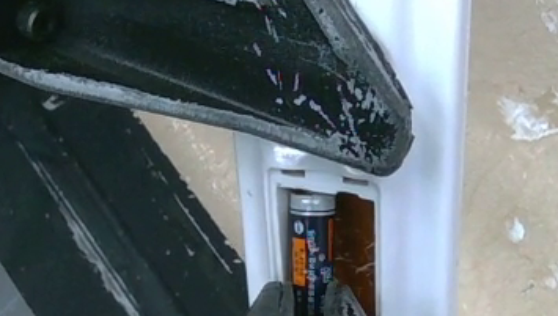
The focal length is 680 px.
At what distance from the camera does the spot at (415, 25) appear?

Roughly 12.0 centimeters.

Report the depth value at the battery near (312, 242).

Roughly 13.9 centimeters.

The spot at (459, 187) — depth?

The depth is 13.3 centimeters.

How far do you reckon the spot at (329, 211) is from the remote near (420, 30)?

The distance is about 4.1 centimeters.

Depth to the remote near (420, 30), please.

Close to 12.0 centimeters.

